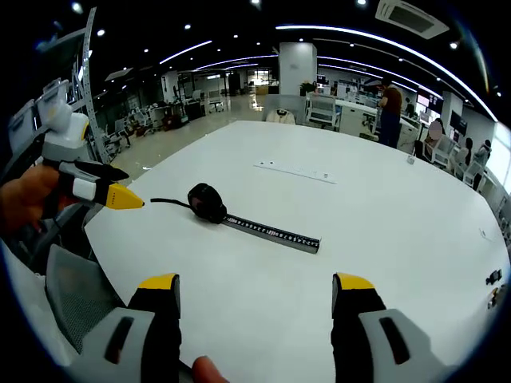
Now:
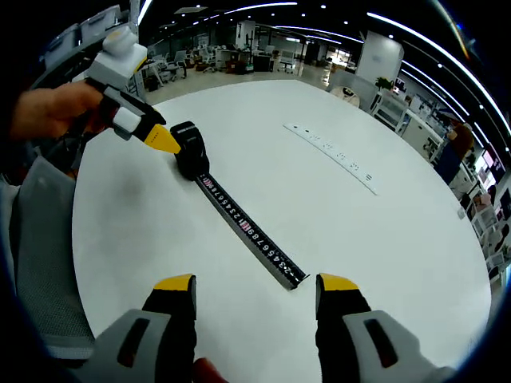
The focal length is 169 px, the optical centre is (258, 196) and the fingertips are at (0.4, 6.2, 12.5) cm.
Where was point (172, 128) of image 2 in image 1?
[190, 191]
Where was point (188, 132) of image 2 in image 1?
[206, 191]
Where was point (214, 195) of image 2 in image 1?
[242, 226]
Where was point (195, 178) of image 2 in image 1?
[221, 221]
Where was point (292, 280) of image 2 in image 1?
[313, 246]
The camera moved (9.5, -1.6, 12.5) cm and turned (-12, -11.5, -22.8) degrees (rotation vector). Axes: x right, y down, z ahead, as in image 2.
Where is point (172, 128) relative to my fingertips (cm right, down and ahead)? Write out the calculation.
Same point in image 1: (190, 191)
Lens distortion: too large to triangulate
Depth by eye: about 24.0 cm
Right of the camera: about -14.4 cm
Down from the camera: about -11.4 cm
From the fingertips = (right, down, depth) - fingertips = (-14.4, -11.4, 24.0) - (0.4, 6.2, 12.5) = (-14.8, -17.6, 11.5) cm
Would closing now pinch that exact spot? no
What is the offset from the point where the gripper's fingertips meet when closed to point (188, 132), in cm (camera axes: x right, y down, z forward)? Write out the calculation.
Same point in image 1: (206, 191)
Lens distortion: too large to triangulate
Depth by eye: about 23.1 cm
Right of the camera: about -10.8 cm
Down from the camera: about -9.9 cm
From the fingertips = (right, down, depth) - fingertips = (-10.8, -9.9, 23.1) - (0.4, 6.2, 12.5) = (-11.2, -16.1, 10.6) cm
Would closing now pinch that exact spot? no
